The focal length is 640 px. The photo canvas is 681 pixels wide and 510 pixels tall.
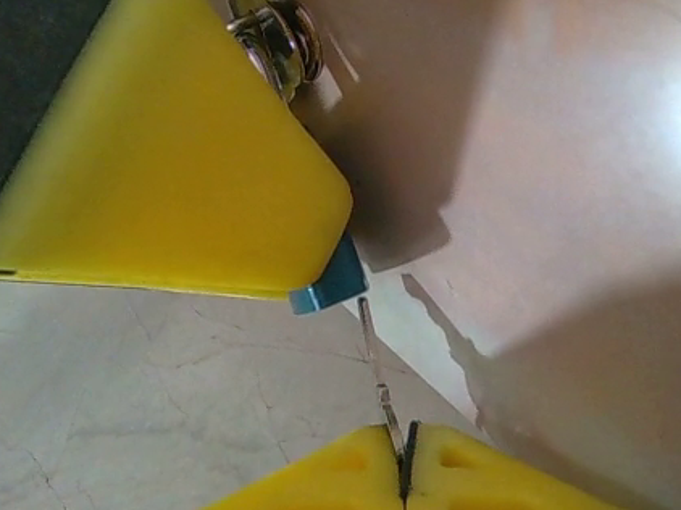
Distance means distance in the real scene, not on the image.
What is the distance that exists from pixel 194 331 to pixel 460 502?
218mm

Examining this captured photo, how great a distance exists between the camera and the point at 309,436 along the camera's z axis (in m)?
0.215

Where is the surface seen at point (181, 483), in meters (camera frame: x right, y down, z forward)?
(-0.056, 0.081, 0.234)

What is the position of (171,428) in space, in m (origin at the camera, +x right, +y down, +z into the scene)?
(-0.064, 0.066, 0.251)

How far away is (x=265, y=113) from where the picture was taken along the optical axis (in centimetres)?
7.2

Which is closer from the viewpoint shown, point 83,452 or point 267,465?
point 267,465

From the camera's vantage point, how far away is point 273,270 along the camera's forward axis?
0.080 m

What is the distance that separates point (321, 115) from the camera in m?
0.100

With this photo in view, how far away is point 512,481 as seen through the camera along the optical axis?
0.242ft

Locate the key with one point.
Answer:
(378, 376)

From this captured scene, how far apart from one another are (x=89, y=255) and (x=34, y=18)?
2.2 cm

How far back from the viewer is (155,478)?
9.50 inches

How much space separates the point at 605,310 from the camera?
59mm

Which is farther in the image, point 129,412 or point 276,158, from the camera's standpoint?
point 129,412

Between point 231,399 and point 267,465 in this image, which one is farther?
point 231,399

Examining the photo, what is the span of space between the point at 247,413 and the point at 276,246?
16.9 cm

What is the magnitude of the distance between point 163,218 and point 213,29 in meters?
0.020

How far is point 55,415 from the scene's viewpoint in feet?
0.964
